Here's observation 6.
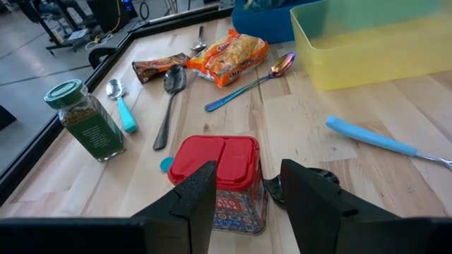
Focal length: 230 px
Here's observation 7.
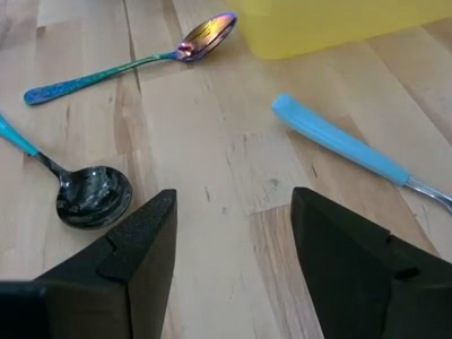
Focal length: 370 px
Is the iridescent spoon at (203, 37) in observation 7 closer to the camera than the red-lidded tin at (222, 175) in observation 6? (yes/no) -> No
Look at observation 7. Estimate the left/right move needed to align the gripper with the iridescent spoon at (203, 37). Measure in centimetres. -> 1.0 cm to the left
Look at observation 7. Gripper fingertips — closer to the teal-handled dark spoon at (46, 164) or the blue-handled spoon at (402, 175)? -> The blue-handled spoon
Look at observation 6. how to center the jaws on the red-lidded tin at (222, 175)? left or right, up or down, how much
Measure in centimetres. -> 1.4 cm to the left, then 2.8 cm down
